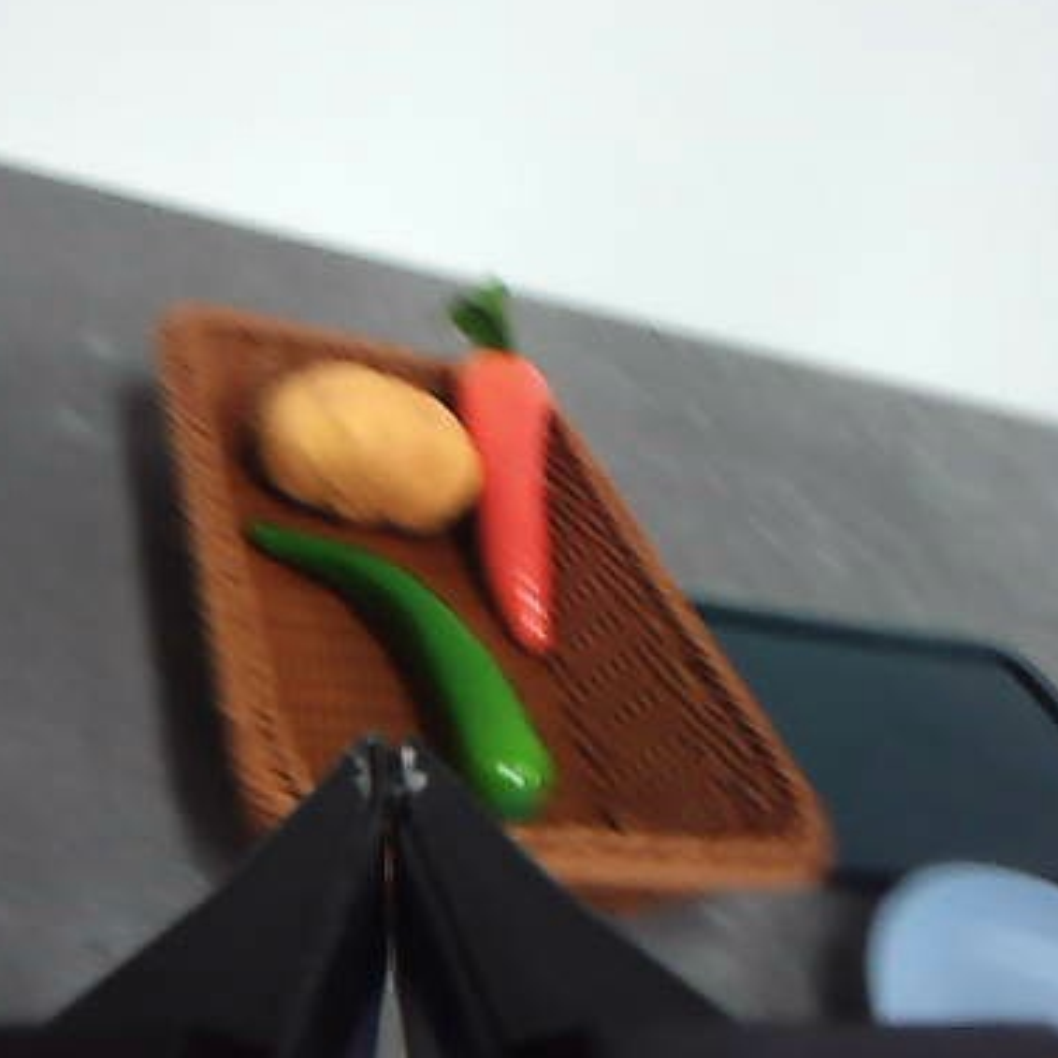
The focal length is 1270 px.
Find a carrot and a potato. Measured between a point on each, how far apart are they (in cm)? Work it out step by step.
Carrot: pixel (500, 394), depth ≈ 54.4 cm
Potato: pixel (352, 439), depth ≈ 49.7 cm
Difference across the image ≈ 6.6 cm
Depth difference = 54.4 - 49.7 = 4.7 cm
Distance = √(difference across the image² + depth difference²) = √(6.6² + 4.7²) = 8.1 cm
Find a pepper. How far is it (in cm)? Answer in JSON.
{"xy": [500, 753], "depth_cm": 40.5}
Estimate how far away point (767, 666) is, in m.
0.586
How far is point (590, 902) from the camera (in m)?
0.404
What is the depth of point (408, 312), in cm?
76.7
